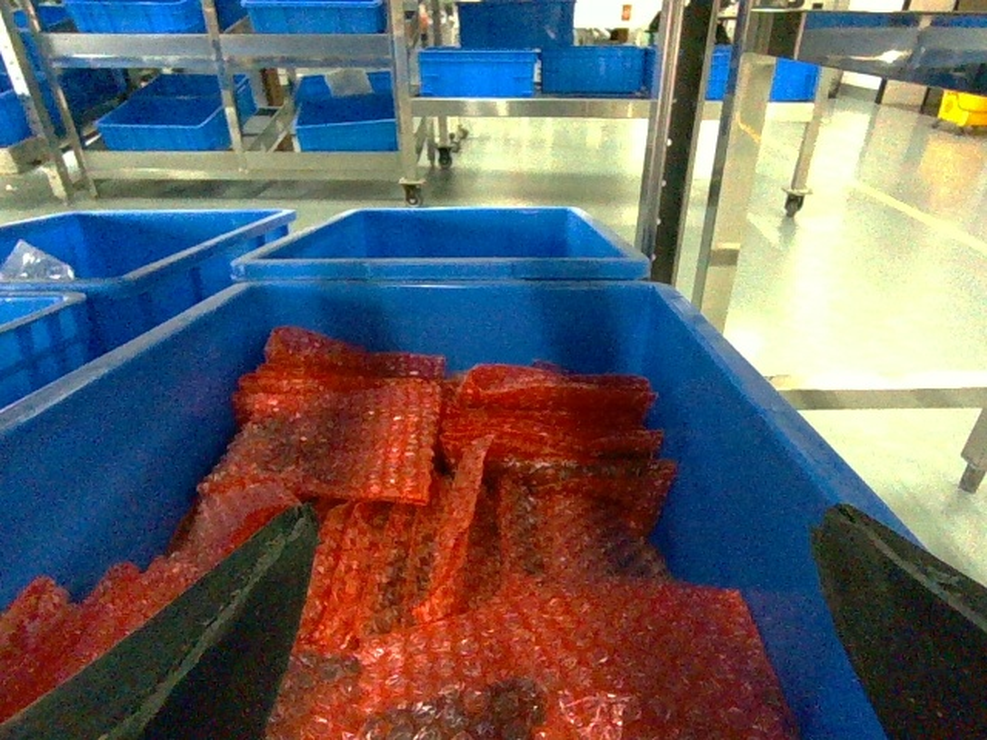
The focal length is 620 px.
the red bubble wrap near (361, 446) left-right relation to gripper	left
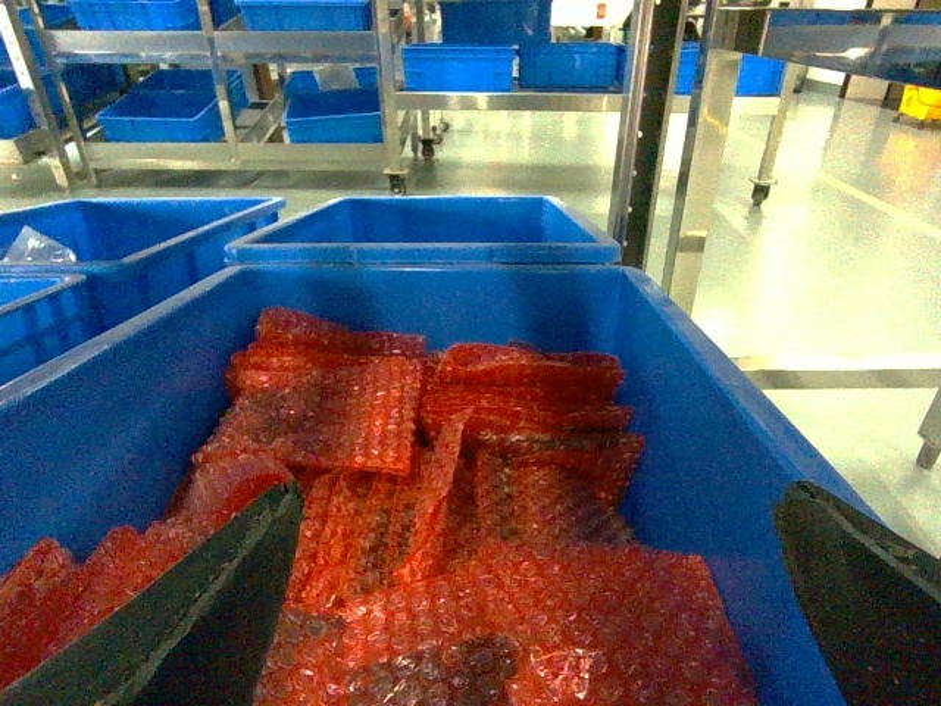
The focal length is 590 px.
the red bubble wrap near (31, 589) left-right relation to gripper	left
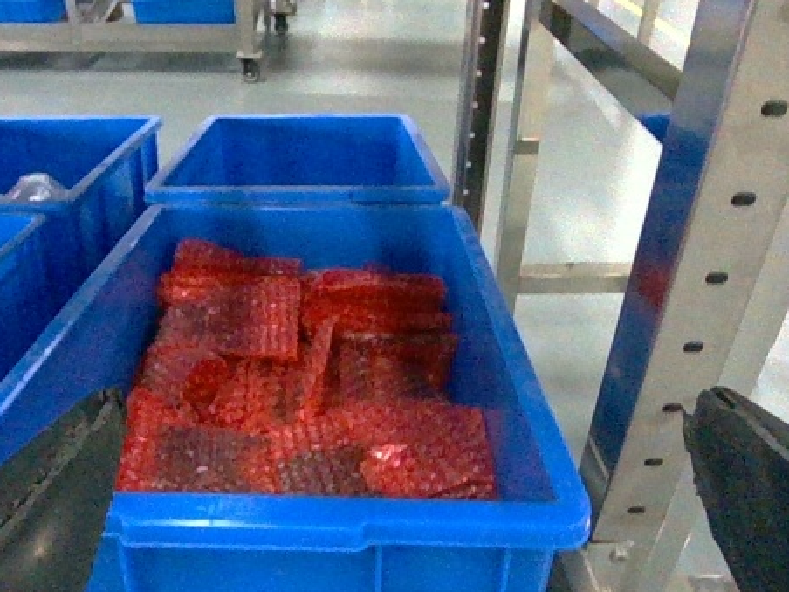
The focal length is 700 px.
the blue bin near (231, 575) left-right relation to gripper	left
